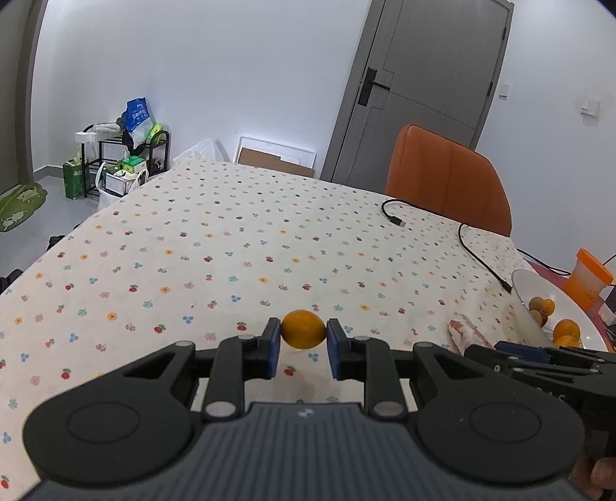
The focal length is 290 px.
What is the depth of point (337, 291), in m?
0.255
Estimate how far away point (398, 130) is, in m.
1.535
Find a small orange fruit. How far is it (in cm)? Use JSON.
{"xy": [303, 330], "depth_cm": 13.9}
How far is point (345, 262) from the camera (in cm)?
29.9
